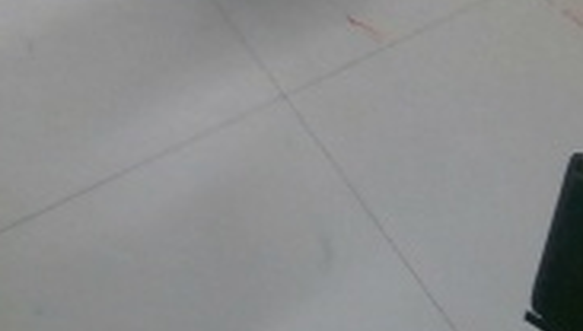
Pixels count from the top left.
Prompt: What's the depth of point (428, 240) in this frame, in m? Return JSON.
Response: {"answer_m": 0.210}

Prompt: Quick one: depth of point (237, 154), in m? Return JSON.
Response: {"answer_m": 0.204}

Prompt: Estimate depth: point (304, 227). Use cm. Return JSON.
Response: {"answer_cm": 19.9}

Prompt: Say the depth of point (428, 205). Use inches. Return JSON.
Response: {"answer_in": 8.5}

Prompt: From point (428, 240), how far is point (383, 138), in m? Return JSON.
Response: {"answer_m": 0.034}

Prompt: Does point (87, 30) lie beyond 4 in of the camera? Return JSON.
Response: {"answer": true}

